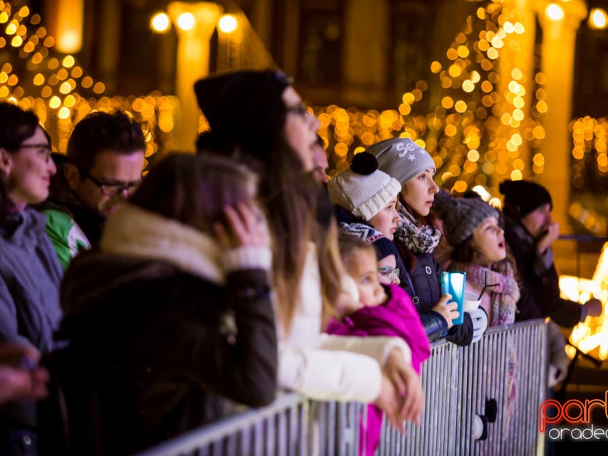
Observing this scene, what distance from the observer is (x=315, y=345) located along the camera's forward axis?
168 inches

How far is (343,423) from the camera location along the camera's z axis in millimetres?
4646

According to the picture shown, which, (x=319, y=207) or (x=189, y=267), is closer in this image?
(x=189, y=267)

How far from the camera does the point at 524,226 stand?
1085 centimetres

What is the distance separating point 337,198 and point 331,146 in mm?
40158

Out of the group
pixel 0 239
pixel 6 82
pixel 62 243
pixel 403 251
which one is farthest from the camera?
pixel 6 82

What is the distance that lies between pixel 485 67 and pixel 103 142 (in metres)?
14.1

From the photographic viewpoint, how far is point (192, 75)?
28409 millimetres

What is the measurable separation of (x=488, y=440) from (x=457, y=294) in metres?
1.70

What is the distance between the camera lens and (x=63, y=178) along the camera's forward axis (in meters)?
6.82

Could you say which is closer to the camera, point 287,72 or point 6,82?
point 6,82

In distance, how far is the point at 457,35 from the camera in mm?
19179

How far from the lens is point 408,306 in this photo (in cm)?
534

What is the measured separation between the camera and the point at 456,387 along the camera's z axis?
7067 mm

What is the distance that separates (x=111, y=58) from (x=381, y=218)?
4584 centimetres

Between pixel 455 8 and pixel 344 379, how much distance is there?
56.8 feet

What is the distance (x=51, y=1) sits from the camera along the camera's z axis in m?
39.0

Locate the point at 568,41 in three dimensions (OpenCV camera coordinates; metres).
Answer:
(4.56, -3.21, 27.91)

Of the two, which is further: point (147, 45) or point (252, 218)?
point (147, 45)

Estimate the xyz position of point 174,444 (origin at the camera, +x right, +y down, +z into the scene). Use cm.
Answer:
(-27, 46, 340)

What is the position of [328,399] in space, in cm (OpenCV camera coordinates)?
(7, 45, 427)

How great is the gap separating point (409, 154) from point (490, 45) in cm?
1247

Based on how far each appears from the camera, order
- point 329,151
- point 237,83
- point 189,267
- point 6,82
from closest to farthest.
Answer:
point 189,267
point 237,83
point 6,82
point 329,151
